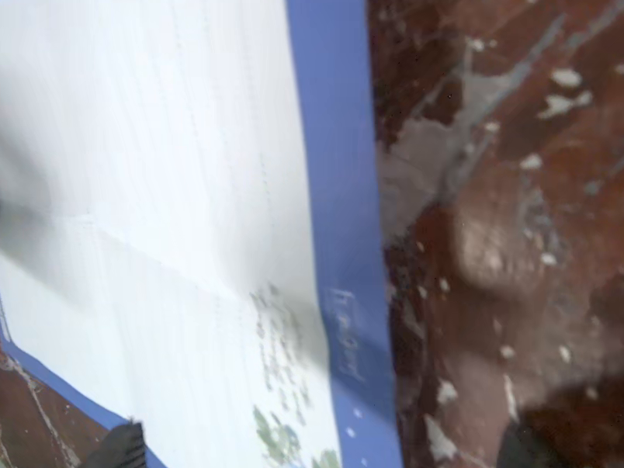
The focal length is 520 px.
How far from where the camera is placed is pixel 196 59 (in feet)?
0.382

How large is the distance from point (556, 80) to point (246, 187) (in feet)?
0.228

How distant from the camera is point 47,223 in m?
0.201

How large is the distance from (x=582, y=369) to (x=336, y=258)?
4.8 cm

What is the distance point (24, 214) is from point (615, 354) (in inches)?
8.28

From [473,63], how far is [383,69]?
1.7 centimetres

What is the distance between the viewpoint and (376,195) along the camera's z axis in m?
0.101

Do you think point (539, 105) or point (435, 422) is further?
point (435, 422)

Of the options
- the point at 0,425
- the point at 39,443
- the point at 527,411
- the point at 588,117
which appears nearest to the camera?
the point at 588,117

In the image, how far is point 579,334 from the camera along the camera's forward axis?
8.6cm

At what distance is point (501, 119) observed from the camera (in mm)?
81

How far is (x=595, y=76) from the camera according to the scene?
0.232ft

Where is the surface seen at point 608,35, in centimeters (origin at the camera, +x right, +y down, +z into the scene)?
(4.1, -2.5, 6.8)

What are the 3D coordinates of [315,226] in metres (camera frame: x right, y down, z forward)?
(0.001, -0.002, 0.111)

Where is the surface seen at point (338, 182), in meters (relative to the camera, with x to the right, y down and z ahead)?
(0.005, -0.010, 0.104)

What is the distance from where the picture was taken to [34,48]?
0.164m

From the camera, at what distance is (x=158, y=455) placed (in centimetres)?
19.9

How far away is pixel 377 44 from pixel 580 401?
65mm

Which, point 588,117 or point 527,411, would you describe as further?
point 527,411

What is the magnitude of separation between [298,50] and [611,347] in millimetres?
72

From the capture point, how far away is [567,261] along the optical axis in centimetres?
8.3

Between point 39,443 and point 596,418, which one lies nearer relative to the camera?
point 596,418

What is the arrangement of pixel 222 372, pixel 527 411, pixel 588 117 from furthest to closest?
pixel 222 372 > pixel 527 411 > pixel 588 117
